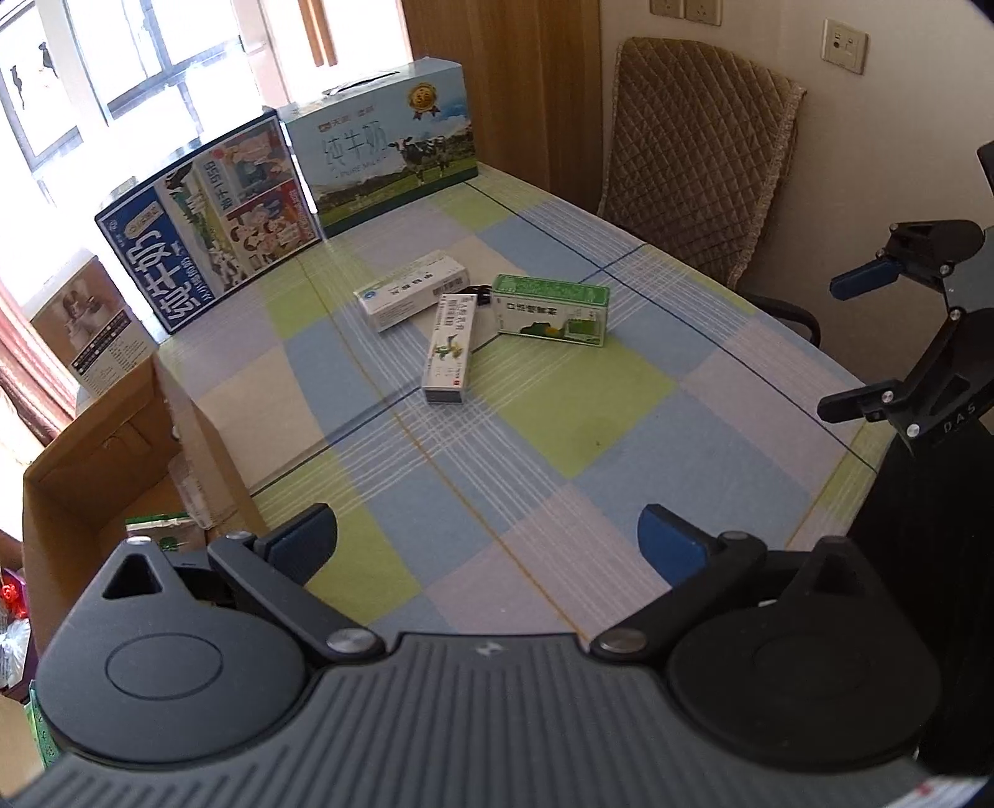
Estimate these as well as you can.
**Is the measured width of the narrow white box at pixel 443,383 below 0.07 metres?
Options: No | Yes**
Yes

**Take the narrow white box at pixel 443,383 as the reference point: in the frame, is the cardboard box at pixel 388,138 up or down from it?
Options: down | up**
up

